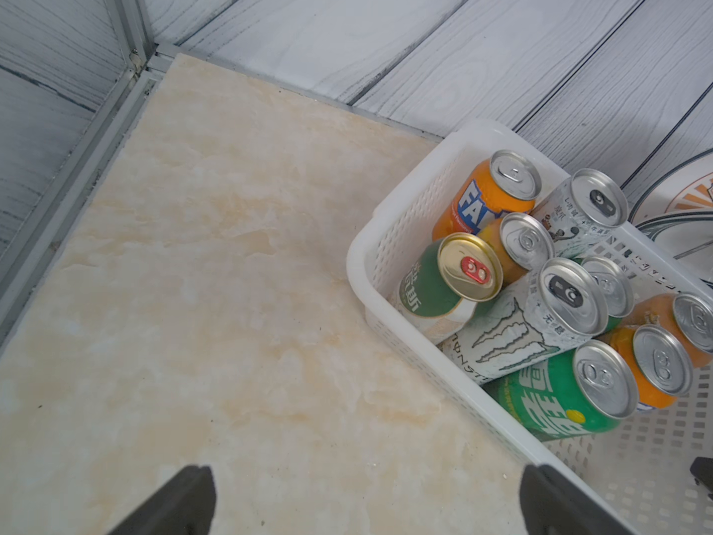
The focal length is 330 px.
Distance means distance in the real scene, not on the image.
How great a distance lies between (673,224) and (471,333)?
0.253m

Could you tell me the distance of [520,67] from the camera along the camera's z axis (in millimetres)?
427

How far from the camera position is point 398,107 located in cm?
47.9

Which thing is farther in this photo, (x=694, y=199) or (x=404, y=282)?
(x=694, y=199)

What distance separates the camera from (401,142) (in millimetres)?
461

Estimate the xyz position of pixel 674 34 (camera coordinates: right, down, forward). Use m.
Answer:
(0.357, -0.245, 0.385)

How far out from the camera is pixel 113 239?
304mm

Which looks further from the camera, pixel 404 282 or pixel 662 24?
pixel 662 24

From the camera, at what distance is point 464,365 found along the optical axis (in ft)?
0.948

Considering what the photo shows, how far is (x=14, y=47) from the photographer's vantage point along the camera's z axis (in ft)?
0.966

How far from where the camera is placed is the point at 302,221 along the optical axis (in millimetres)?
364

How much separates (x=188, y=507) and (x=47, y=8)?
43.9 centimetres

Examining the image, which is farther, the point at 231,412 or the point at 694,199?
the point at 694,199

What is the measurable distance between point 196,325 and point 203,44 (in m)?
0.350

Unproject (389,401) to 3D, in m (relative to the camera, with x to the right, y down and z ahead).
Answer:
(0.031, 0.116, 0.305)

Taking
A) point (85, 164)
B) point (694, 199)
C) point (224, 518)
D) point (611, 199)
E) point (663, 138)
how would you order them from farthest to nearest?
point (663, 138), point (694, 199), point (85, 164), point (611, 199), point (224, 518)

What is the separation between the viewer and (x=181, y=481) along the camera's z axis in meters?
0.080

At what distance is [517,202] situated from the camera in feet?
0.915

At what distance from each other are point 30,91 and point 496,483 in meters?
0.545

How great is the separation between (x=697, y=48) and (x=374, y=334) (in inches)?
18.91

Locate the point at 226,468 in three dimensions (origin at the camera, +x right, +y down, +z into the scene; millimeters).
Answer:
(-100, 145, 251)

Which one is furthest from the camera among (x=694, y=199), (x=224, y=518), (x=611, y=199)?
(x=694, y=199)

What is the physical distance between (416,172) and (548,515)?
10.24 inches
